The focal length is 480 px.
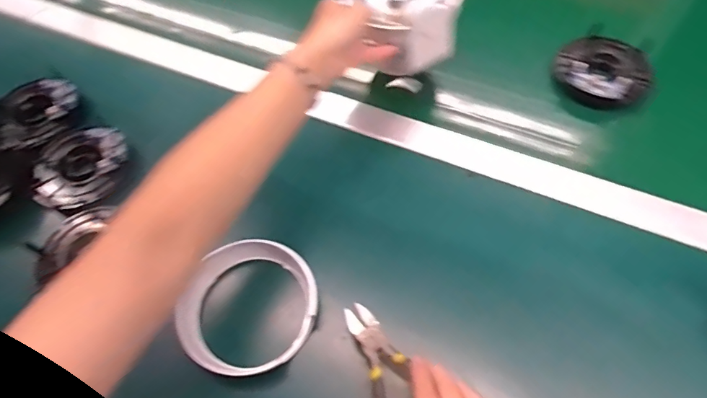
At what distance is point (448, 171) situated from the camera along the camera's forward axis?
1.665 feet

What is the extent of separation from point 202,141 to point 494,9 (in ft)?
1.372

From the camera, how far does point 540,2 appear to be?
595 mm

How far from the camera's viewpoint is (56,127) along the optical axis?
54.9cm

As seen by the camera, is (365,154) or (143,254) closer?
(143,254)

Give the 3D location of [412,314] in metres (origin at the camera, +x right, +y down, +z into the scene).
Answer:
(0.068, 0.134, 0.551)

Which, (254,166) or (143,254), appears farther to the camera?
(254,166)

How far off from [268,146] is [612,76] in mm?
389

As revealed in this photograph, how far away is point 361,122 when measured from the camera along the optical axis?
59.2cm

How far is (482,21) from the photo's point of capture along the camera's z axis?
0.597 metres

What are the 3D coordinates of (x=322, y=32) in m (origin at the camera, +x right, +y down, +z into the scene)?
(-0.027, -0.144, 0.409)

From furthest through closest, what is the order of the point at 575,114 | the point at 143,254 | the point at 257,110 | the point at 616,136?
1. the point at 616,136
2. the point at 575,114
3. the point at 257,110
4. the point at 143,254

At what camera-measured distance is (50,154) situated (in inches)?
20.83

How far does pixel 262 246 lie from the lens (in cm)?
44.4

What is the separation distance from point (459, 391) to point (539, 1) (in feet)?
1.579

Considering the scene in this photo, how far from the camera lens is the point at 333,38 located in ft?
1.347

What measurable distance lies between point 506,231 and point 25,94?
1.893 ft

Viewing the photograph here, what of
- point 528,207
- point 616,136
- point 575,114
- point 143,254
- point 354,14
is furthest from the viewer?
point 616,136

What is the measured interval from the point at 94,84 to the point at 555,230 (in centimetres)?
63.1

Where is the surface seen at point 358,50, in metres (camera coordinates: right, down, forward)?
(0.005, -0.140, 0.447)

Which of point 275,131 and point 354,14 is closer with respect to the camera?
point 275,131

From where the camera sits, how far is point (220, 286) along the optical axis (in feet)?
1.599

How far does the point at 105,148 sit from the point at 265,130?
238mm
